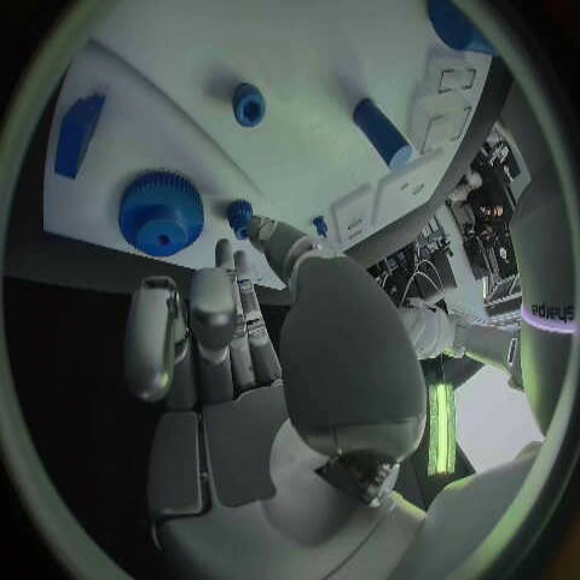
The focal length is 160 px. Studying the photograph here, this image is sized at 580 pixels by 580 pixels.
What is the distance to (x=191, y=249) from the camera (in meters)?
0.14

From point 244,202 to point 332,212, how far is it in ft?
0.38

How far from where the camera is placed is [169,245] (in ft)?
0.33

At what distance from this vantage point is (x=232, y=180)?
10.4cm

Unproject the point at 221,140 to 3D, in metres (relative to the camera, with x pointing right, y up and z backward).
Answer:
(-0.035, 0.066, -0.072)

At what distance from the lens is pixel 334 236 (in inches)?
9.85

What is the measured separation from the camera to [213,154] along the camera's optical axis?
81mm

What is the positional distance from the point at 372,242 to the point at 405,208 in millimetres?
123

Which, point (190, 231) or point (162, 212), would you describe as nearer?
point (162, 212)

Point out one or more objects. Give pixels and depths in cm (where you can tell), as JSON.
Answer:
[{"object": "blue block", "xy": [79, 122]}, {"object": "small blue peg", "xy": [239, 214], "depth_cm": 11.8}, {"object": "board", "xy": [181, 74]}, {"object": "round stud", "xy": [247, 103]}, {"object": "blue gear", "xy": [157, 212], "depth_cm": 7.7}, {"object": "cylinder", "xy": [384, 132], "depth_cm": 6.4}]

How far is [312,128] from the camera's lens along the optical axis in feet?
0.27

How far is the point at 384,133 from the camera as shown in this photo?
6.4 cm

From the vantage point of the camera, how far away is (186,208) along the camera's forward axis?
8.9 centimetres

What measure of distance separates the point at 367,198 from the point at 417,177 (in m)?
0.09

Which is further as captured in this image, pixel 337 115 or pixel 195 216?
pixel 195 216

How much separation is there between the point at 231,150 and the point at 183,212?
0.04 metres

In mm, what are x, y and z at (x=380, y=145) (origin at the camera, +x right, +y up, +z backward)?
(53, 65, -69)
